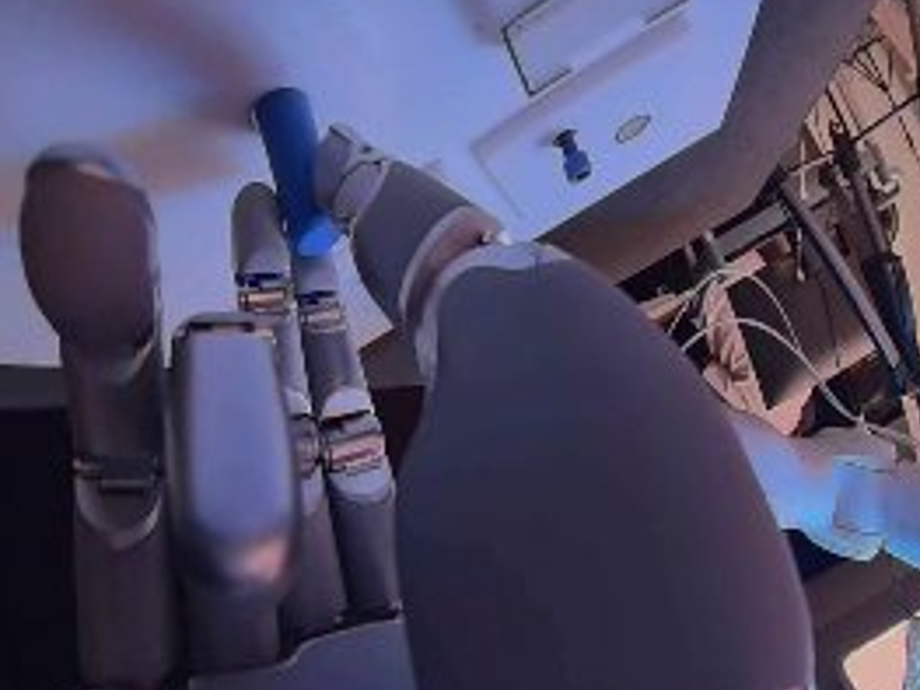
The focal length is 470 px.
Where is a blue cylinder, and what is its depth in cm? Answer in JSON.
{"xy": [285, 124], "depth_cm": 12.0}
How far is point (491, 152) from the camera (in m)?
0.212
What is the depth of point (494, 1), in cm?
12.3
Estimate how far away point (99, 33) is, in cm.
8.9
